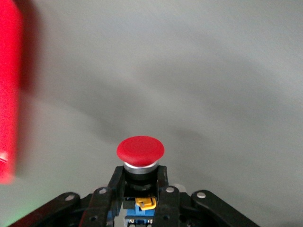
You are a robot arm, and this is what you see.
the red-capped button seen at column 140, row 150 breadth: 38 mm
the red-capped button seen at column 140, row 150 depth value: 143 mm
